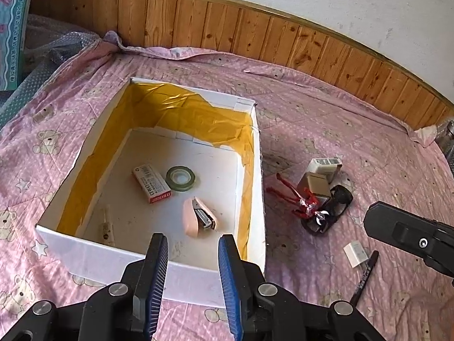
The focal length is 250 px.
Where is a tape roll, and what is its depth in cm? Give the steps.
Location: (181, 177)
Opposite edges: (165, 178), (195, 178)
Size in the image = 195 - 165 = 30 px
Real size ≈ 5.0 cm
Depth = focal length * real size / size in the image = 250 * 5.0 / 30 = 41.7 cm
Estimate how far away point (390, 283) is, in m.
0.332
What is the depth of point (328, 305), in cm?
30.7
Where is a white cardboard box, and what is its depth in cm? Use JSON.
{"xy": [192, 274], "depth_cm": 21.9}
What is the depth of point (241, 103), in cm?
41.9
